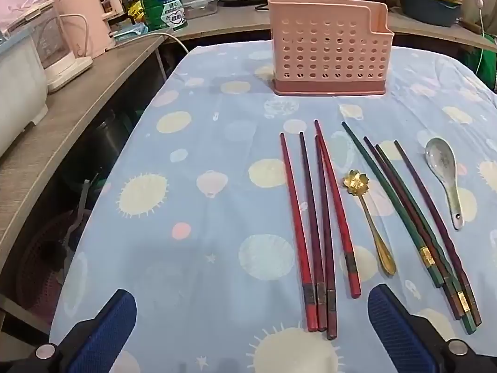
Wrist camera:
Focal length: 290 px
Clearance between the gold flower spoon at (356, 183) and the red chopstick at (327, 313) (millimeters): 19 millimeters
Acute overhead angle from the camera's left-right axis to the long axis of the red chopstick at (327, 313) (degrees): 84°
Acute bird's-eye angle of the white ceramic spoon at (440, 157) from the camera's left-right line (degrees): 86°
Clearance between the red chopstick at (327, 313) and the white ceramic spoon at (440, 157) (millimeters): 132 millimeters
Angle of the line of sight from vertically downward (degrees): 43°
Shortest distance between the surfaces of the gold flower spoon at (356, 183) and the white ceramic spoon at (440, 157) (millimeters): 86 millimeters
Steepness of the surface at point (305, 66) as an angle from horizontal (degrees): 89°
